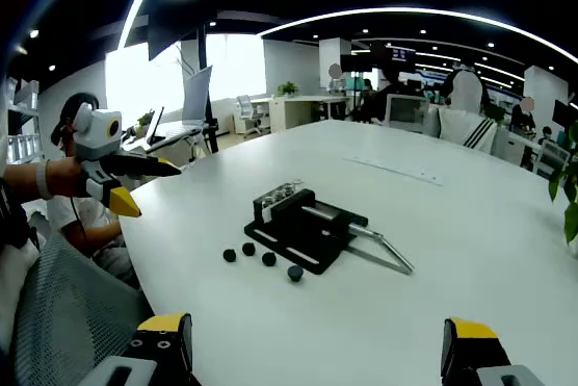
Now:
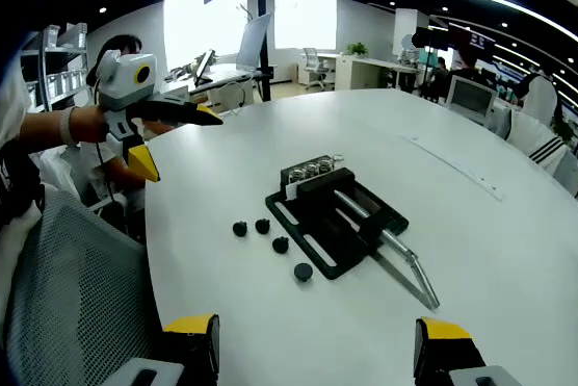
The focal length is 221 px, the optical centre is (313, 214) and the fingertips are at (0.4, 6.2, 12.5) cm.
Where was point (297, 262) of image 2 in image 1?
[287, 267]
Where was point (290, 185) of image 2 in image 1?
[265, 209]
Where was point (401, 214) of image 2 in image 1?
[359, 215]
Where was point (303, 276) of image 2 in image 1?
[295, 275]
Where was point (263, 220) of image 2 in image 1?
[248, 243]
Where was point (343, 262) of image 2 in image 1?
[324, 259]
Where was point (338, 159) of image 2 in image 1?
[298, 183]
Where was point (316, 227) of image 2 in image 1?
[293, 240]
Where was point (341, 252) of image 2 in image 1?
[320, 252]
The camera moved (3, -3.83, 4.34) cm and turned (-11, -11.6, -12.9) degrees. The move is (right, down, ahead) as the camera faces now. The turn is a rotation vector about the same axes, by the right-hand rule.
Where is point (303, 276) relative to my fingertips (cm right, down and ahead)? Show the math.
In image 1: (295, 275)
Lens distortion: small
With the camera's turn undone = (295, 275) rotated by (11, 11.6, 12.9) degrees = (331, 231)
Parallax in y = 231 - 276 = -45 px
Pixels from centre = 231 - 214 = 17 px
Depth = (focal length * move down - pixels from centre * move ahead) / parallax = (221 * (-3.83) - 17 * 4.34) / (-45) = (-846.43 - 73.78) / (-45) = -920.21 / (-45) = 20.4 cm
Right of the camera: about -1.0 cm
Down from the camera: about 5.9 cm
Offset = (right, down, depth) - fingertips = (-1.0, 5.9, 20.4) - (0.4, 6.2, 12.5) = (-1.4, -0.3, 7.9) cm
Is that point where the fingertips would close? no
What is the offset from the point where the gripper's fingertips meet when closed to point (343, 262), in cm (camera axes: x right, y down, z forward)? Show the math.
In image 1: (324, 259)
Lens distortion: small
With the camera's turn undone = (324, 259) rotated by (11, 11.6, 12.9) degrees = (363, 223)
Parallax in y = 223 - 262 = -39 px
Pixels from centre = 223 - 214 = 9 px
Depth = (focal length * move down - pixels from centre * move ahead) / parallax = (221 * (-3.83) - 9 * 4.34) / (-39) = (-846.43 - 39.06) / (-39) = -885.49 / (-39) = 22.7 cm
Right of the camera: about 3.1 cm
Down from the camera: about 5.1 cm
Offset = (right, down, depth) - fingertips = (3.1, 5.1, 22.7) - (0.4, 6.2, 12.5) = (2.7, -1.1, 10.2) cm
Is that point where the fingertips would close? no
